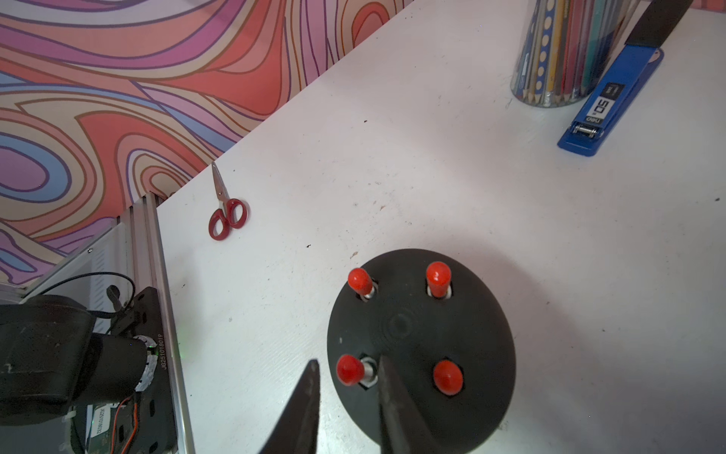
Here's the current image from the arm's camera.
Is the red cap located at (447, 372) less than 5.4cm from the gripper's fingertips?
yes

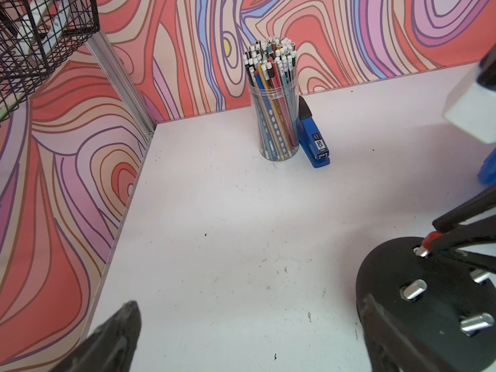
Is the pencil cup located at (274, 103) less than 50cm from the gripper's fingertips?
yes

